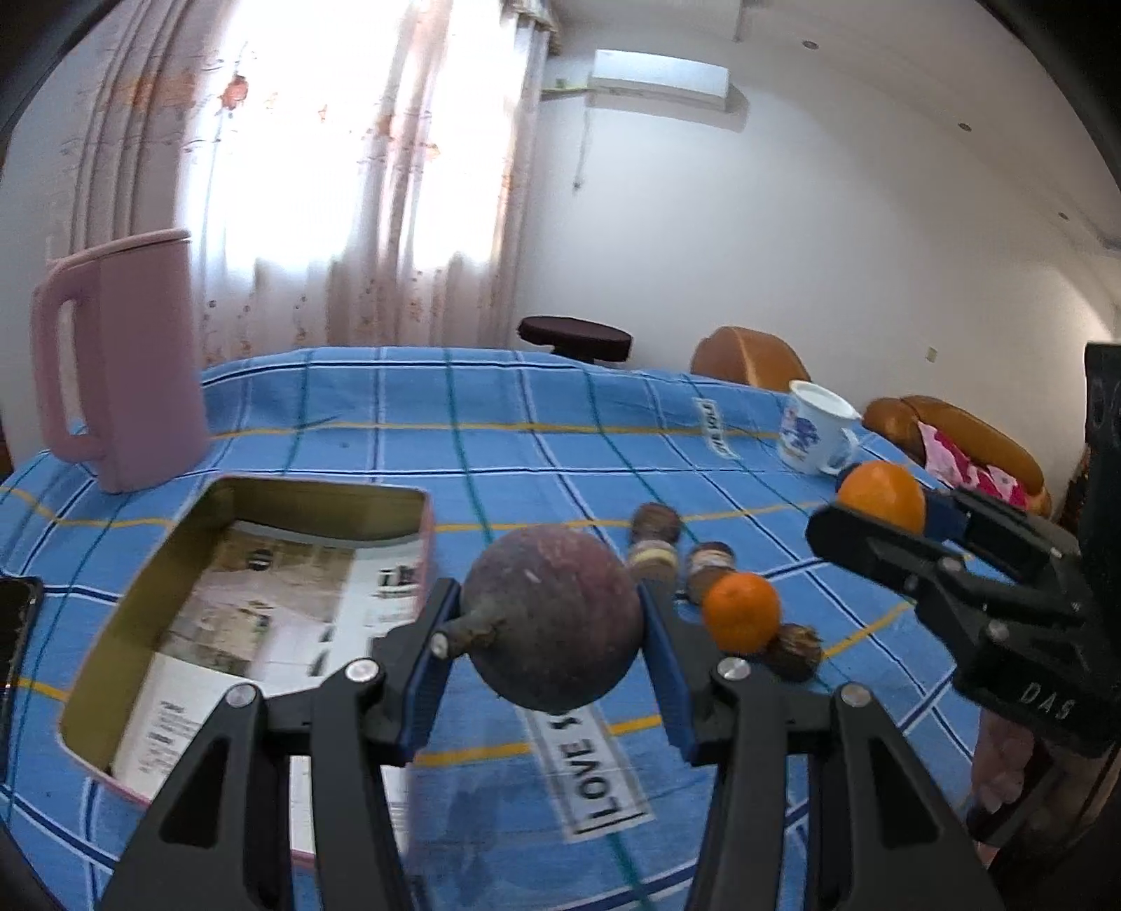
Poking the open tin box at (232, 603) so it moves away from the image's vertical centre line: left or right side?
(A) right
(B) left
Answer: A
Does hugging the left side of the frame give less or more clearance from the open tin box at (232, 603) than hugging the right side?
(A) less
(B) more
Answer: A
